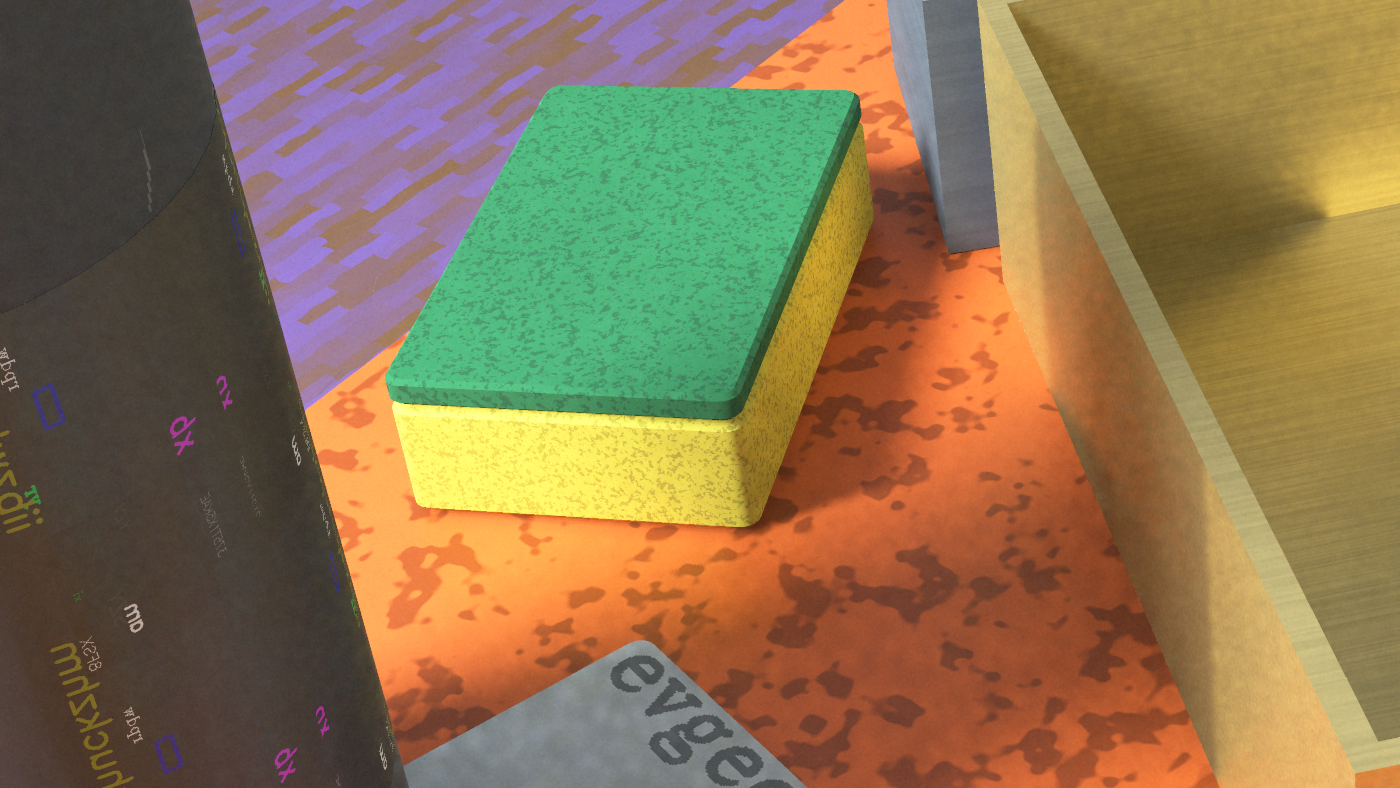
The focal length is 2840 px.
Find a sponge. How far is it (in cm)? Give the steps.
Location: (638, 306)
Opposite edges: (435, 286), (837, 312)
Apparent size = sqrt((837 - 435)^2 + (312 - 286)^2) = 403 px
True size: about 8.2 cm
Depth = focal length * true size / apparent size = 2840 * 8.2 / 403 = 57.8 cm
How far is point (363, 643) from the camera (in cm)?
42.3
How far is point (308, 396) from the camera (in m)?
1.796
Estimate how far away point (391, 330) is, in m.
1.843
